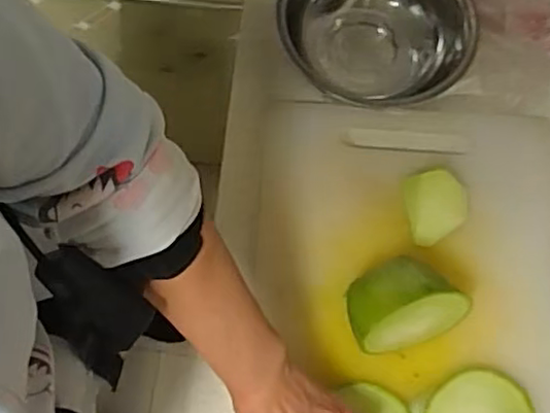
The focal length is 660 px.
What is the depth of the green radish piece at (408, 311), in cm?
54.1
